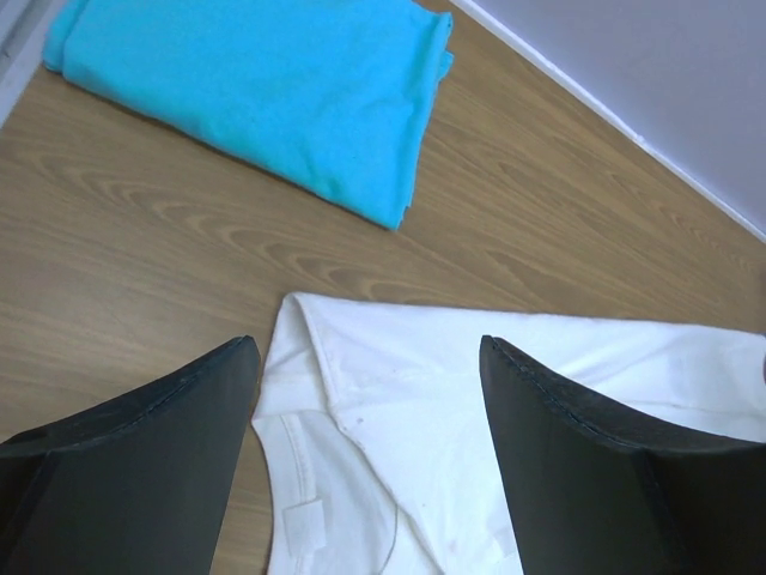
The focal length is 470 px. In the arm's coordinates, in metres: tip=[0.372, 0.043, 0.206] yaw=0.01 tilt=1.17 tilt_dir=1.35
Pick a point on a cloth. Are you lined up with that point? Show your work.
Cloth: at (371, 424)
Going straight down, the gripper lands at: (246, 375)
Error right in the image ≈ 0.092 m
Error up in the image ≈ -0.035 m
Image right, in the arm's axes = (cos(yaw), sin(yaw)) = (cos(0.01), sin(0.01)) = (1.000, 0.010)
Image up, in the arm's axes = (-sin(yaw), cos(yaw)) = (-0.010, 1.000)
Move = error right × image right + error up × image up = 0.092 × (1.000, 0.010) + (-0.035) × (-0.010, 1.000) = (0.092, -0.034) m
Goal = tip + move = (0.372, 0.043) + (0.092, -0.034) = (0.464, 0.009) m
Length of the move = √(0.092² + (-0.034)²) = 0.098 m
Lined up (within 0.02 m)? 0.098 ≥ 0.02, so no
